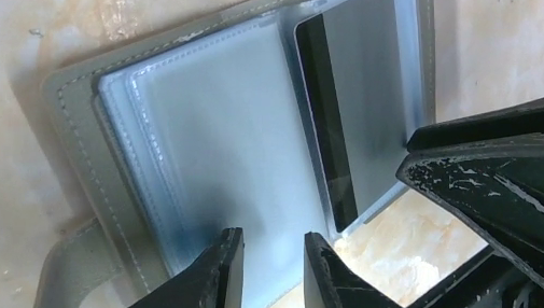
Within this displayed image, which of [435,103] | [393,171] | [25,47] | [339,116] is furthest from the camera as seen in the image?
[435,103]

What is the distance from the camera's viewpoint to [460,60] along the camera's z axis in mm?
233

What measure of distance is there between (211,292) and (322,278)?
25mm

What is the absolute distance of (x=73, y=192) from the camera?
13.4cm

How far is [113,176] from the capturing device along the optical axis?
0.132 m

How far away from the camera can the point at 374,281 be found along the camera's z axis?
0.228 m

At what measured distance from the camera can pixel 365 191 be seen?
19.6 cm

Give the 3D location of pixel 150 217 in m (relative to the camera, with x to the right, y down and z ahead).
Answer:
(-0.036, 0.019, 0.138)

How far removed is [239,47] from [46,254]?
0.084 m

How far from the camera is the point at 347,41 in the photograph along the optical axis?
0.568ft

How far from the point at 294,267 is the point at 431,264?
0.364 feet

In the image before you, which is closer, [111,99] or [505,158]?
[111,99]

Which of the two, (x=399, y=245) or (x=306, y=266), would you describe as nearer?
(x=306, y=266)

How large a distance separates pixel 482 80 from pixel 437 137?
7.2 cm

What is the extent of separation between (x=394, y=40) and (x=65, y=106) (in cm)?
12.9

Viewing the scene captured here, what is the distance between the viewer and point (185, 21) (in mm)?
146

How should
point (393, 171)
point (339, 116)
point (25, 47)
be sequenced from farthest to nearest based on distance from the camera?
point (393, 171) → point (339, 116) → point (25, 47)

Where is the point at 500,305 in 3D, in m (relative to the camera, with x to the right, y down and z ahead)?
(0.157, 0.104, 0.314)

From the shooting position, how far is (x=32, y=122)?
12.5cm

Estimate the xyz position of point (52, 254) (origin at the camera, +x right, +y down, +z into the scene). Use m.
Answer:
(-0.064, 0.029, 0.133)

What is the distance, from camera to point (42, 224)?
0.131 m

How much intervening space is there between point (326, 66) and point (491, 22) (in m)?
0.124

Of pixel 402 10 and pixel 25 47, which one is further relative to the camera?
pixel 402 10
